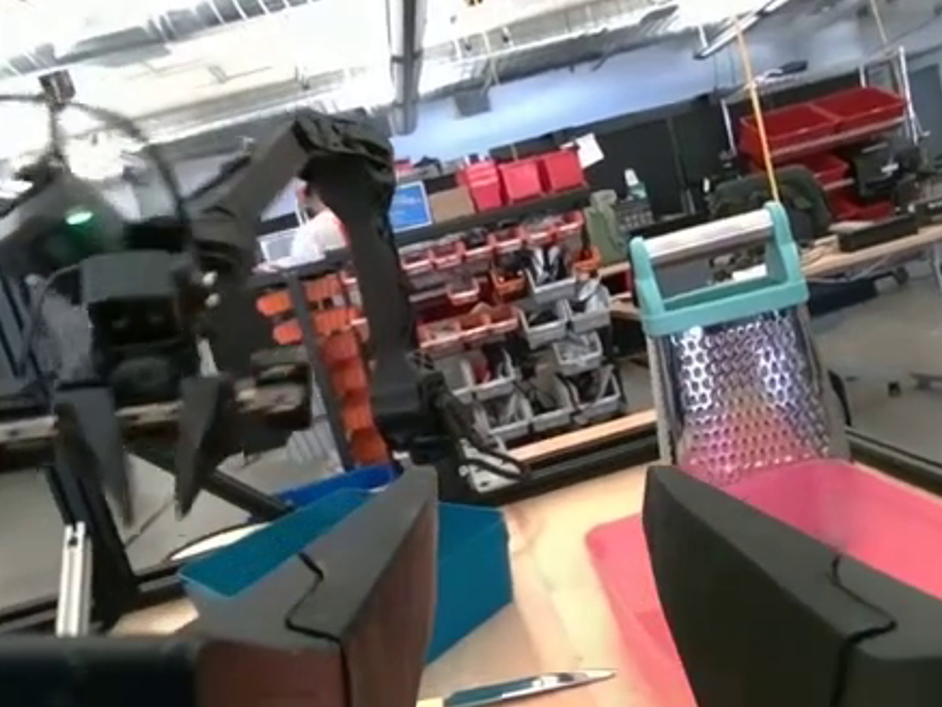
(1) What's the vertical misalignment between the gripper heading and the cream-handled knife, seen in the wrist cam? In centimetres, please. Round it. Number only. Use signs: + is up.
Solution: -29
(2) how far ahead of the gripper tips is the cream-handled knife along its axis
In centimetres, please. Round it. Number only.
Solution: 24
